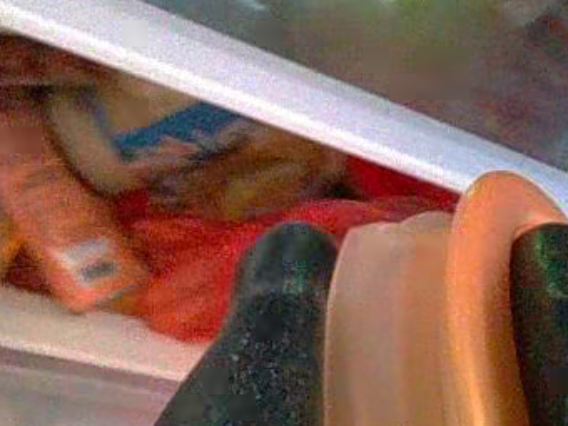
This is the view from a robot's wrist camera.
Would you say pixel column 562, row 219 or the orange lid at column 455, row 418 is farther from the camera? pixel column 562, row 219
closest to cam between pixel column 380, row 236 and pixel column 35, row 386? pixel column 380, row 236
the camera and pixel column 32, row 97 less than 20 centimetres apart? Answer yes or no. no
